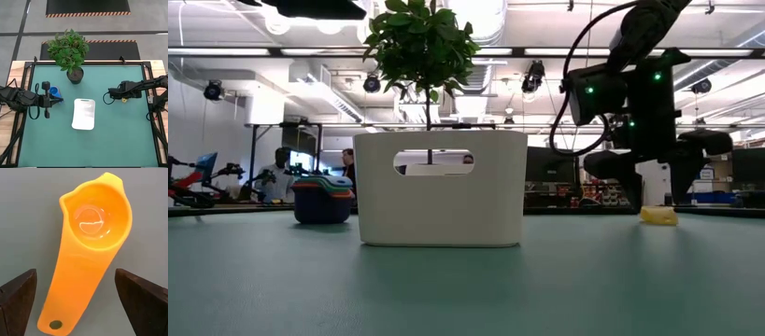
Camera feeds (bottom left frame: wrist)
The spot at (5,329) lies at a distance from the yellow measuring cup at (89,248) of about 6 cm.
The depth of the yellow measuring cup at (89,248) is 9 cm.
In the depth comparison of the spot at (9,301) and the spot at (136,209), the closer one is the spot at (9,301).
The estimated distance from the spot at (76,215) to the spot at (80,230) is 1 cm.
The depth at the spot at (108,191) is 10 cm.
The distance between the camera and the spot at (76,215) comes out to 10 cm.
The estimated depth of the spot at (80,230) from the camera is 11 cm.
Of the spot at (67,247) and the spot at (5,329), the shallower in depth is the spot at (5,329).
